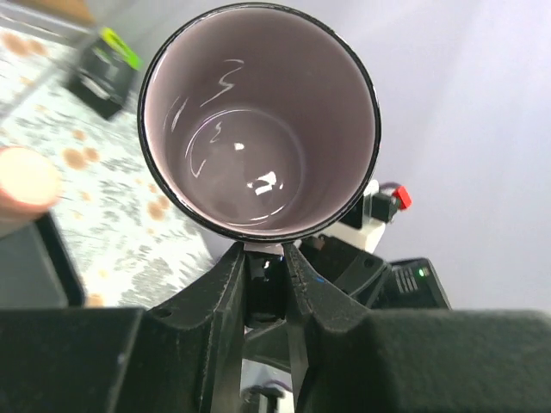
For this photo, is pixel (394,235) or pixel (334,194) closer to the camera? pixel (334,194)
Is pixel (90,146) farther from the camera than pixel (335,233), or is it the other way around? pixel (90,146)
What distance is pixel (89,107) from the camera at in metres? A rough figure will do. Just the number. 0.63
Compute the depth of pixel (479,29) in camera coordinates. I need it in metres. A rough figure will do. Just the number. 0.59
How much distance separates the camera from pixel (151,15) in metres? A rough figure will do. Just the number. 0.73
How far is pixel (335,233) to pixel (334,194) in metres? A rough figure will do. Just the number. 0.17
